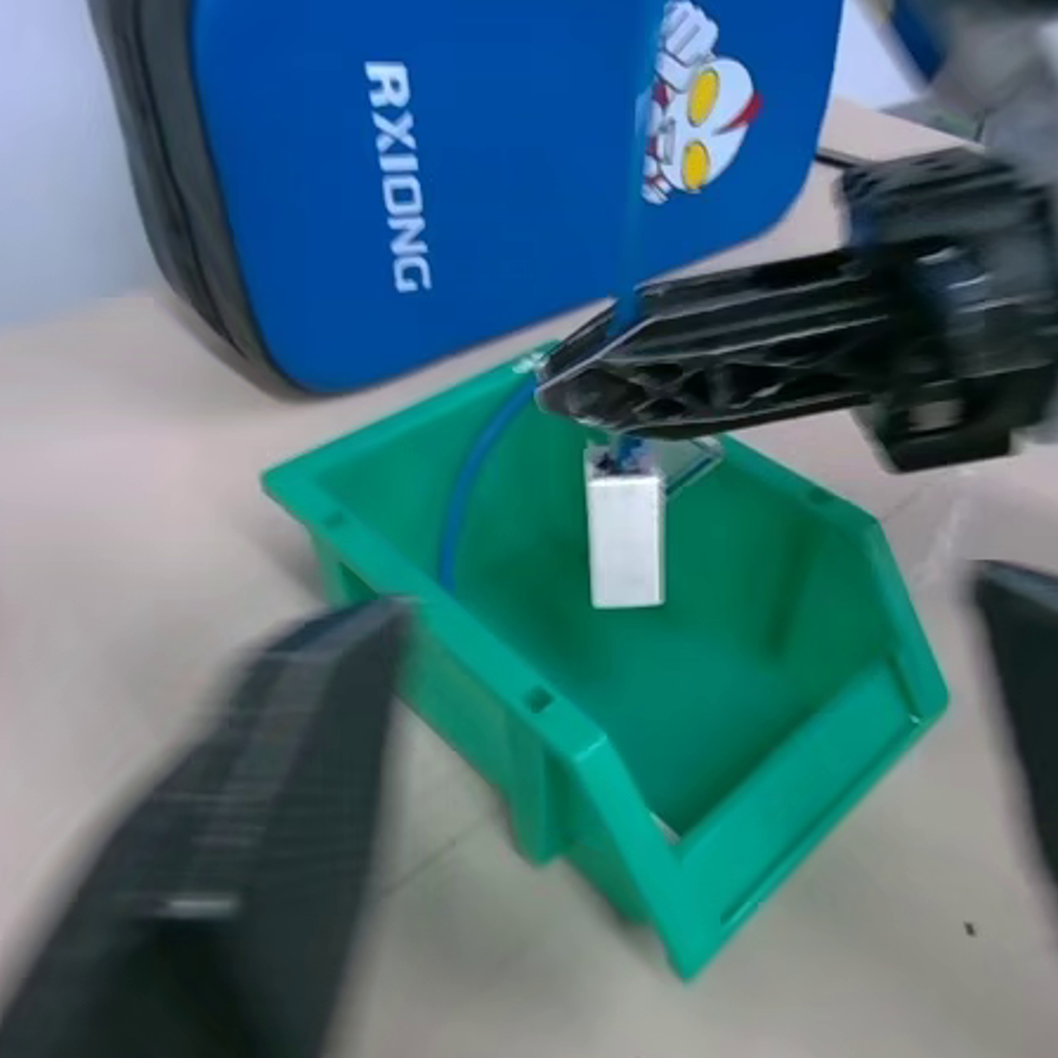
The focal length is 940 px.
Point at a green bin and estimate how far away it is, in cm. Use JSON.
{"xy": [610, 780], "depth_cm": 18.9}
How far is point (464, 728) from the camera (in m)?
0.263
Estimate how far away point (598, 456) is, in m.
0.220
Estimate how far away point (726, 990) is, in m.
0.228
